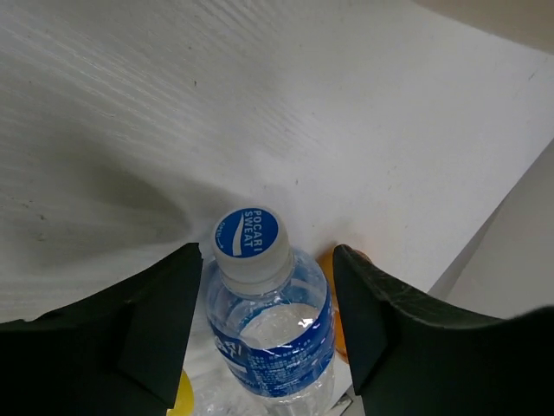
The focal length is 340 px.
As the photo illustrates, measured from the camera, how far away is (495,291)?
58.6 cm

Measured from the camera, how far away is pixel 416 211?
1.016ft

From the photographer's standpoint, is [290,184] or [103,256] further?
[290,184]

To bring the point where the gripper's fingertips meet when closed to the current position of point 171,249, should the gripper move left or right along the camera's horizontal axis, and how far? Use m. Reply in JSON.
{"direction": "left", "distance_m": 0.041}

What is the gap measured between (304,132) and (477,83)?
6.33 inches

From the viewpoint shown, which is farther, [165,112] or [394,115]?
[394,115]

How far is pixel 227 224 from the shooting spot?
13.6 centimetres

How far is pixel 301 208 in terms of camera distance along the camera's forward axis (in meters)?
0.192

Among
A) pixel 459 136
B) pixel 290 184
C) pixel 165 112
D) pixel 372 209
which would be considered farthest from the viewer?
pixel 459 136

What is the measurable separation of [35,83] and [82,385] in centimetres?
7.4

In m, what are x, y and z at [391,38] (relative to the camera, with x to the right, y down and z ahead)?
(0.052, -0.081, 0.157)

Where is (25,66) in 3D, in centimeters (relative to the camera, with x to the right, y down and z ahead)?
(-6.3, -3.6, 8.3)

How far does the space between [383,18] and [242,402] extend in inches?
12.74

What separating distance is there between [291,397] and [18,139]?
0.167 meters

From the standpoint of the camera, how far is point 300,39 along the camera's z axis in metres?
0.127

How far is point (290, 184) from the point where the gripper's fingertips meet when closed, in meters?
0.041

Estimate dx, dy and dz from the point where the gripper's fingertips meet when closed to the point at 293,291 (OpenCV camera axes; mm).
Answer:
(12, 19, 1)

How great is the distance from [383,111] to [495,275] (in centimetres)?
54.0

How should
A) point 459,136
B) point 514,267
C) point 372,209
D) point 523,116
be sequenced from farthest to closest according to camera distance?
point 514,267
point 523,116
point 459,136
point 372,209

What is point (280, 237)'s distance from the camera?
128mm

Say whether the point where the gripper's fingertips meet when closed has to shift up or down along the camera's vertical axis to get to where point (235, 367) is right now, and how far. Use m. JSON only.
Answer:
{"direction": "down", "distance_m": 0.059}

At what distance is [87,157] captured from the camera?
0.104 meters

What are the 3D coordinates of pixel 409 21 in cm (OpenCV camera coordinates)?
(6.1, -9.0, 15.8)

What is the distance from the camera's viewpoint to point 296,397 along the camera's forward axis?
18.2 centimetres

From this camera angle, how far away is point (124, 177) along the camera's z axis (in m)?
0.115

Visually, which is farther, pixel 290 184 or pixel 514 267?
pixel 514 267

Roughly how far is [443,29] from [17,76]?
190 millimetres
